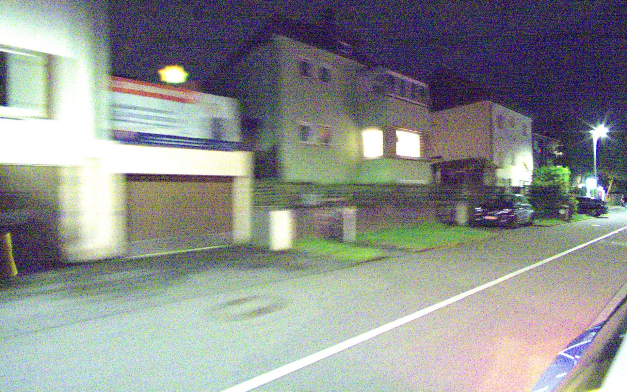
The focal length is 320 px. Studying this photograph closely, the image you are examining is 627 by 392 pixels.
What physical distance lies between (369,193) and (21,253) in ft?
30.2

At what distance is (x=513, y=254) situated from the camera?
7.89m

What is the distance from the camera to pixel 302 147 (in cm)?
1395

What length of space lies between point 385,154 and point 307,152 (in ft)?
12.2

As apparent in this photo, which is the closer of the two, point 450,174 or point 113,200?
point 113,200

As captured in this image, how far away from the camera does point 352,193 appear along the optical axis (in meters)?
10.4

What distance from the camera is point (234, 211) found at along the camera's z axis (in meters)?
10.2

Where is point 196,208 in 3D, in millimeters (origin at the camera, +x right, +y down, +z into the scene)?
(-3270, 442, 9408)

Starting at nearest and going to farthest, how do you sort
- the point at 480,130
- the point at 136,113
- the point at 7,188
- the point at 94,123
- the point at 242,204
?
the point at 7,188
the point at 94,123
the point at 136,113
the point at 242,204
the point at 480,130

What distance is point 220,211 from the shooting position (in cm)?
986

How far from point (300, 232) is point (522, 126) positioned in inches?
969

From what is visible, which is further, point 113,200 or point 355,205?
point 355,205

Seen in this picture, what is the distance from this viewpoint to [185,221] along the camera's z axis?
9199 mm

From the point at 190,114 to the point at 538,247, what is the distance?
412 inches

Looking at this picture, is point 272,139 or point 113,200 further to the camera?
point 272,139

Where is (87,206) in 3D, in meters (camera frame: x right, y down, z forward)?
(-5.10, 0.32, 7.43)

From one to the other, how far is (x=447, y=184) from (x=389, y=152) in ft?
23.0

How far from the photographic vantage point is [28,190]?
689 centimetres

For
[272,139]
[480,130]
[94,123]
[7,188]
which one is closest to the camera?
[7,188]

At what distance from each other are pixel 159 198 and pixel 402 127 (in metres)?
11.6

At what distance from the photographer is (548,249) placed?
340 inches

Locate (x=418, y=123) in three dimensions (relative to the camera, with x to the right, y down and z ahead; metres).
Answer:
(5.57, -3.36, 16.53)

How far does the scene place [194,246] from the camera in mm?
9323
